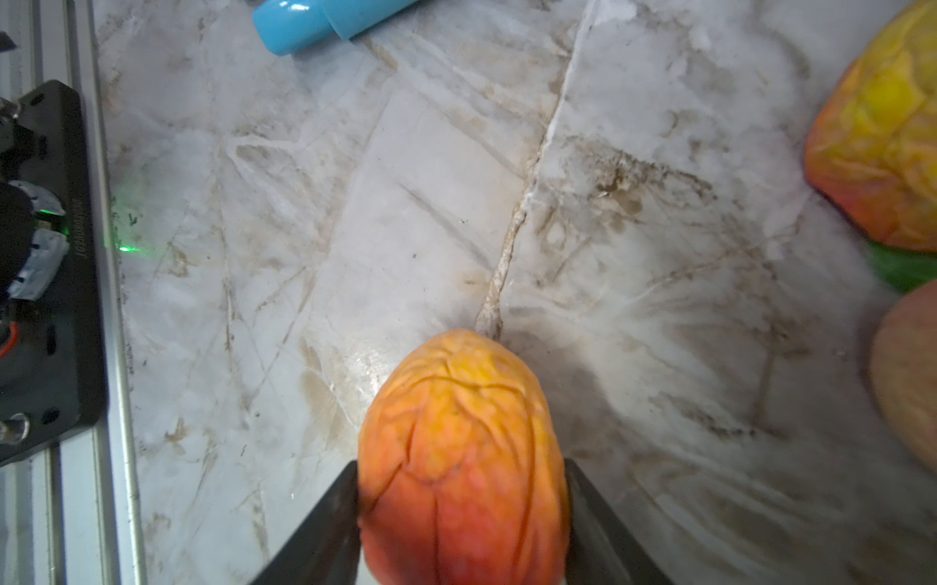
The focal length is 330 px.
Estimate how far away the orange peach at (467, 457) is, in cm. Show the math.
Actual size ≈ 4.8 cm
Edge pixels: (358, 457), (561, 457)
Apparent size = 561 − 358 = 203 px
Depth = focal length × actual size ÷ apparent size = 330 × 4.8 ÷ 203 = 7.8 cm
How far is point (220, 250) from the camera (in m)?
0.166
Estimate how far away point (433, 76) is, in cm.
15.9
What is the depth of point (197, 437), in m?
0.150
